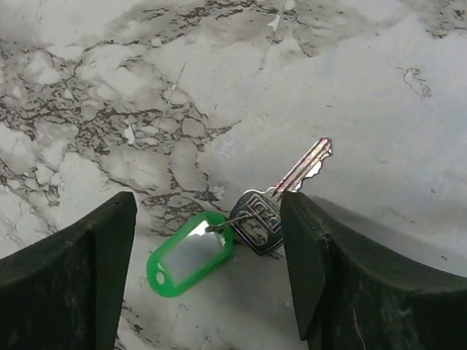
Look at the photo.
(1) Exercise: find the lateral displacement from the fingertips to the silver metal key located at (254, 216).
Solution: 19 millimetres right
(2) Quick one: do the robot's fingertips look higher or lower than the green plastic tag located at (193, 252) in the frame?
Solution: Higher
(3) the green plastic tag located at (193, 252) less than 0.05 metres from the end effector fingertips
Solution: Yes
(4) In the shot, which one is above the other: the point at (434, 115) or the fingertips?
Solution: The point at (434, 115)
